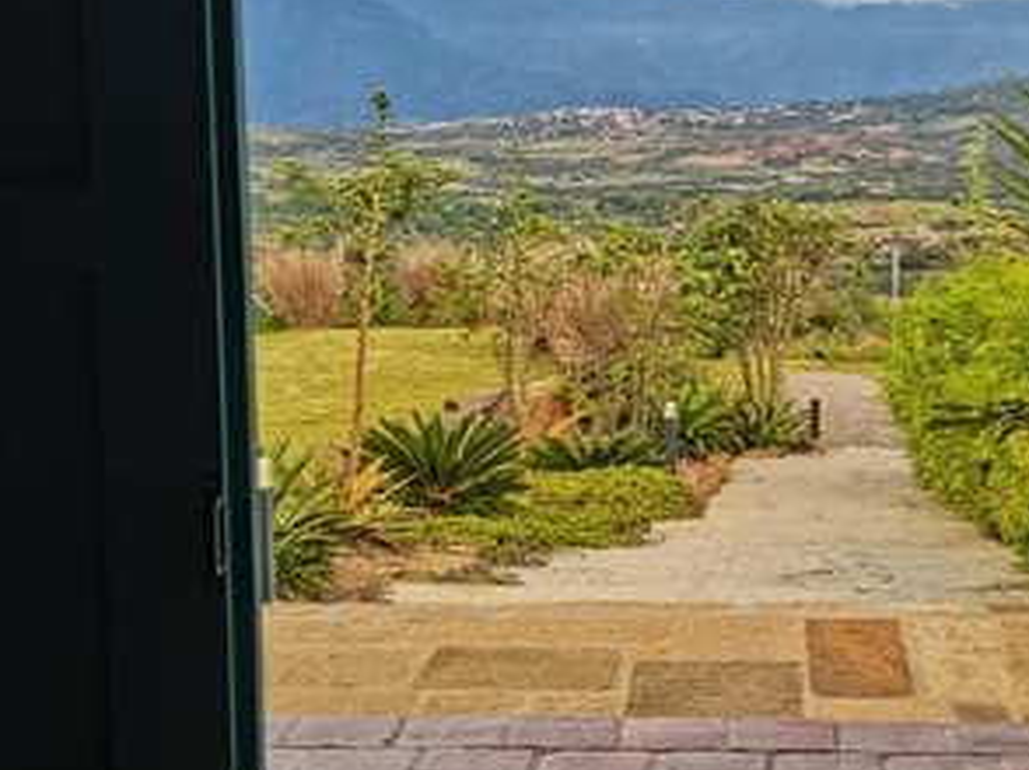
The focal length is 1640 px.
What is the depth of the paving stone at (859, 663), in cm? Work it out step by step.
Edges: (806, 660), (910, 660)
Real size ~ 26.3 cm
Size in pixels = 910 - 806 = 104 px
Distance = focal length * real size / size in pixels = 1640 * 26.3 / 104 = 414.7 cm
